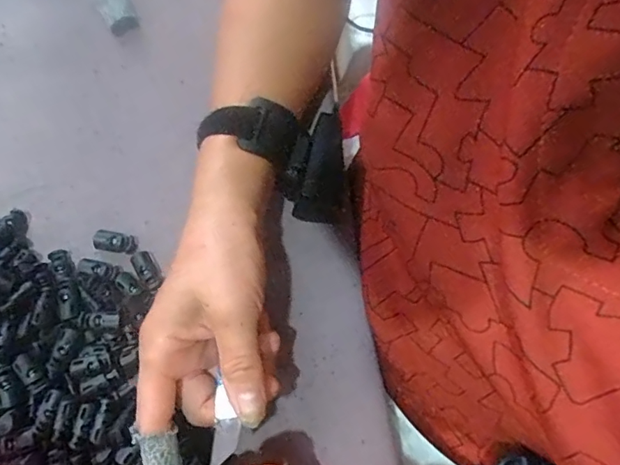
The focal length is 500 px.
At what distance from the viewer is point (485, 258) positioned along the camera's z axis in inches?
9.47

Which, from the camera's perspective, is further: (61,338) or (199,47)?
(199,47)

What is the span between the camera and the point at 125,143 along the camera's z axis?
14.19 inches

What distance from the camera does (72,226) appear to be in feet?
1.11

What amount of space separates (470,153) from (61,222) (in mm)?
269

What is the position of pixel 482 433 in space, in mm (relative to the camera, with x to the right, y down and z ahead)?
(99, 119, 323)

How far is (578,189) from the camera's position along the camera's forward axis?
0.20 meters

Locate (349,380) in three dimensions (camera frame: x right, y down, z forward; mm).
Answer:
(24, 97, 344)

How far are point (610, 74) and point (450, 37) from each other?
0.06 meters

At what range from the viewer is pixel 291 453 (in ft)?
1.07

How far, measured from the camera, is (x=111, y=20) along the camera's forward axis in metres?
0.38

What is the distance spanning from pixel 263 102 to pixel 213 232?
0.296ft

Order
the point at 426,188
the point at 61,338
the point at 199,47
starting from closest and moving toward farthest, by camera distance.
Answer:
the point at 426,188 → the point at 61,338 → the point at 199,47

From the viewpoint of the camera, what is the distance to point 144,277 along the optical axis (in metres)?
0.33

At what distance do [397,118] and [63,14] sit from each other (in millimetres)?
299

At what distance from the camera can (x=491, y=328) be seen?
0.805 feet

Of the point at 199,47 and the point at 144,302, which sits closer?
the point at 144,302

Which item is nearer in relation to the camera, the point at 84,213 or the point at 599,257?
the point at 599,257

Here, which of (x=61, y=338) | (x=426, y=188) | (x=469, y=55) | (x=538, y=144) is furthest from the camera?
(x=61, y=338)

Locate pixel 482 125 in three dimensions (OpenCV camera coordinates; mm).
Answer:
(72, -46, 228)

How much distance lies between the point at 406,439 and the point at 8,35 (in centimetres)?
45.1

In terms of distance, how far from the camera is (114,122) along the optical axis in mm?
362

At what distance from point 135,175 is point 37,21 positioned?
158 mm
